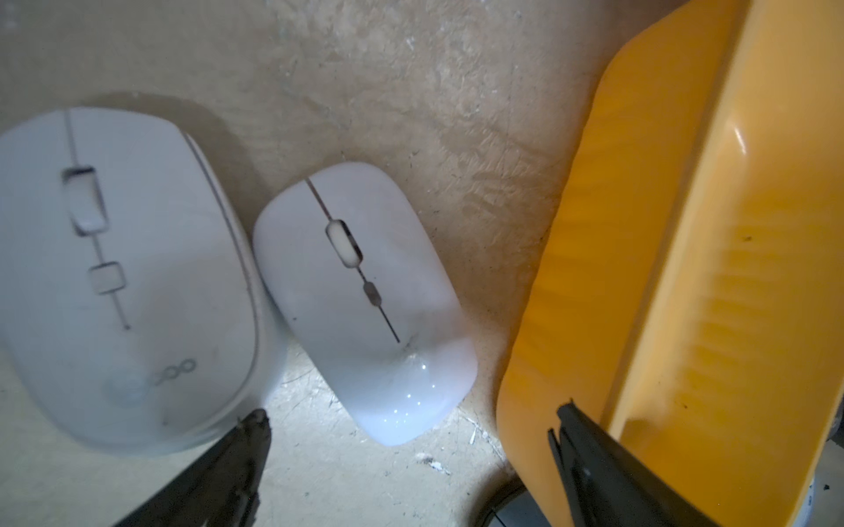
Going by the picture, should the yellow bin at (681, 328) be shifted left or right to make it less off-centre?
left
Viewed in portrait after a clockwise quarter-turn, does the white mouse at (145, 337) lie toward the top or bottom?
top
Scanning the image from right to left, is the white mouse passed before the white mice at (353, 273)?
no
